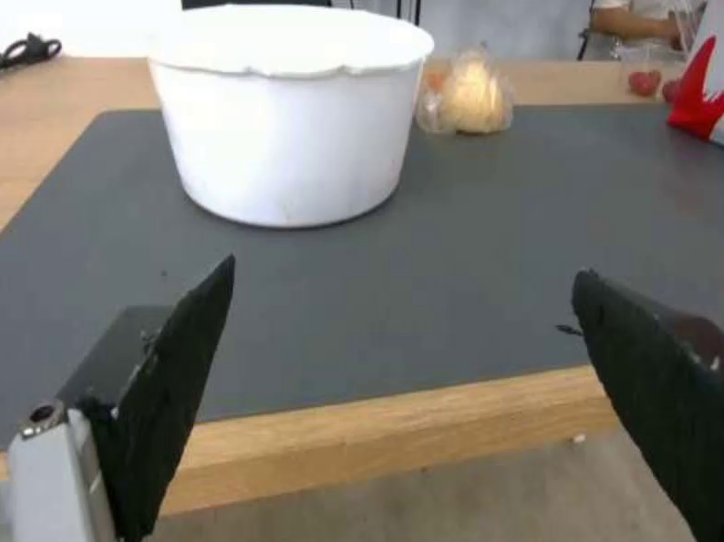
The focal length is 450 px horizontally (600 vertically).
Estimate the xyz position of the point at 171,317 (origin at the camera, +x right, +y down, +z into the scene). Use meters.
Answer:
(-0.043, 0.008, 0.099)

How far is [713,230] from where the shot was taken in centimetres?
35.8

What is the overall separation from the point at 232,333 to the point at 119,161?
23.7cm

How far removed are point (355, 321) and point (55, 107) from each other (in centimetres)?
46.1

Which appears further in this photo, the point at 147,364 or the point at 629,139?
the point at 629,139

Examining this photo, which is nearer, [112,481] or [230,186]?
[112,481]

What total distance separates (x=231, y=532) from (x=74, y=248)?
2.665ft

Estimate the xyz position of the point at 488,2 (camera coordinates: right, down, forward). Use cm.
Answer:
(86.2, -137.8, 304.5)

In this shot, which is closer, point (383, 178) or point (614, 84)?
point (383, 178)

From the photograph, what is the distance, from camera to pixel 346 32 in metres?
0.438

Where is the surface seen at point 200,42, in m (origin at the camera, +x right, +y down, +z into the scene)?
(-0.146, -0.154, 0.402)

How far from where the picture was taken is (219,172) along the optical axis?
12.19 inches

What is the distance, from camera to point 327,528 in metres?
0.977

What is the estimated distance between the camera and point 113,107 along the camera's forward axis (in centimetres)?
52.1

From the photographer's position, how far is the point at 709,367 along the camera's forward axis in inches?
3.08

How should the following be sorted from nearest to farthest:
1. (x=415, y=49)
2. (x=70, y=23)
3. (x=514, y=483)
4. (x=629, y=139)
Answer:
(x=415, y=49)
(x=629, y=139)
(x=70, y=23)
(x=514, y=483)

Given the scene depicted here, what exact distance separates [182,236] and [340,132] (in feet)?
0.401

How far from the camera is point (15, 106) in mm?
508

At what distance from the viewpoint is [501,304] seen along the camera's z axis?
27.3 cm

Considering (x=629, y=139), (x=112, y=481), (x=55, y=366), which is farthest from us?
(x=629, y=139)

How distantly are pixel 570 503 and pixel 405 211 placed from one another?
951 millimetres

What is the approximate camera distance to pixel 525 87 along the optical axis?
27.03 inches

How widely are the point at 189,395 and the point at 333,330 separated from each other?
0.476 ft
